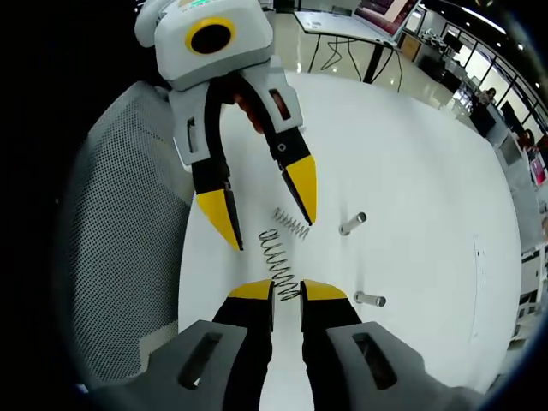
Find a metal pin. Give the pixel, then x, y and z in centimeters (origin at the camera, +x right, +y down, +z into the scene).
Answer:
(351,223), at (8.2, 2.3, 20.0)

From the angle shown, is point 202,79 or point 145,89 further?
point 145,89

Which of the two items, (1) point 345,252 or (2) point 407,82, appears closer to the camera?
(1) point 345,252

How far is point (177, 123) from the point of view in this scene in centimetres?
10.4

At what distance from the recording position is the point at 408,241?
8.99 inches

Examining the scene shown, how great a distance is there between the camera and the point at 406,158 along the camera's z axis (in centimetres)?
29.4

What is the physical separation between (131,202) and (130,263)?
7.8cm

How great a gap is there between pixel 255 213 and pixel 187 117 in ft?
0.525

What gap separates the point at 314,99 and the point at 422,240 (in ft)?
1.151

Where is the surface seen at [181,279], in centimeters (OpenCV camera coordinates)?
(-13.5, 10.3, 20.2)

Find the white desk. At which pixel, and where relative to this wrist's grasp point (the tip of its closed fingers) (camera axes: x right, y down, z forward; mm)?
(411, 154), offset (269, -163, 175)

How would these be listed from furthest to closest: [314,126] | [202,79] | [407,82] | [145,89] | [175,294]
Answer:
[407,82]
[314,126]
[175,294]
[145,89]
[202,79]

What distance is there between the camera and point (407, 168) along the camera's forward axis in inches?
11.21

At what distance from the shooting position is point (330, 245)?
22.7cm

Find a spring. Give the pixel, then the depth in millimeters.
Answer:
[276, 258], 220 millimeters

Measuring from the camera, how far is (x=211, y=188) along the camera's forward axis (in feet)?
0.381

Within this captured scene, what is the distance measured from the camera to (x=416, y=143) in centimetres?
31.5

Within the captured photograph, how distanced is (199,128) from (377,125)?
36.0 cm

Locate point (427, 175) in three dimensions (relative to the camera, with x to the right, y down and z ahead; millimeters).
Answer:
(302, -57, 282)

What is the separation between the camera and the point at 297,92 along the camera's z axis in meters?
0.358
